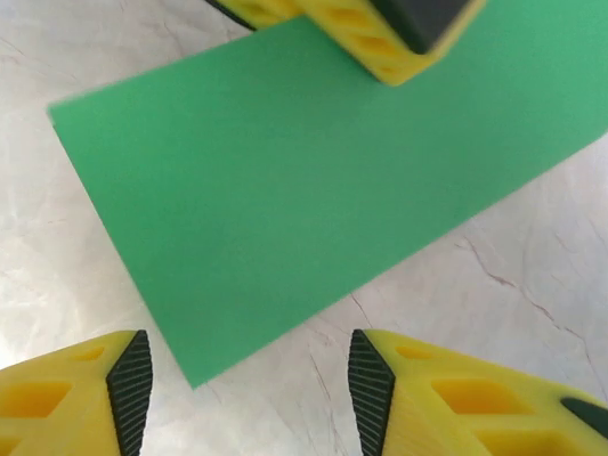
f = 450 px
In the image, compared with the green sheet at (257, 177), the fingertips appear lower.
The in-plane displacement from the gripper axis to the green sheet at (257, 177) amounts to 0.2 centimetres to the right and 2.5 centimetres up.
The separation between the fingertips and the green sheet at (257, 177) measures 4.1 centimetres.
